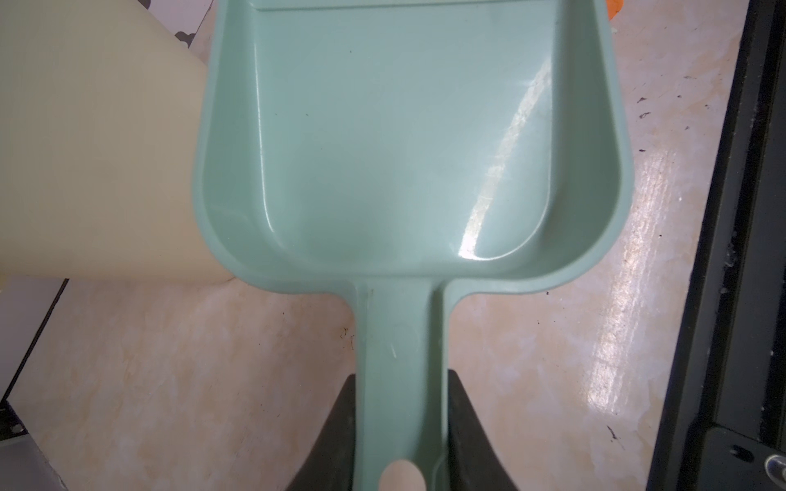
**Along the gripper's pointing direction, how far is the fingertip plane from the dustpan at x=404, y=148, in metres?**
0.058

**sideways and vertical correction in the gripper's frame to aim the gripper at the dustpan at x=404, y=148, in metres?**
0.005 right and 0.066 up

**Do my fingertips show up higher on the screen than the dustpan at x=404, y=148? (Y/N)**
N.

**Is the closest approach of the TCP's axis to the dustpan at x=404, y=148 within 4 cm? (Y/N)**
N.

